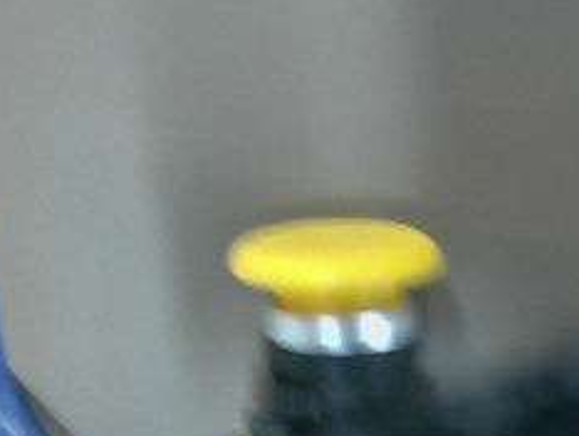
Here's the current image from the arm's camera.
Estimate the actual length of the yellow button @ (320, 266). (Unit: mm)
40mm
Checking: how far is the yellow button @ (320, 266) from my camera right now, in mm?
203mm
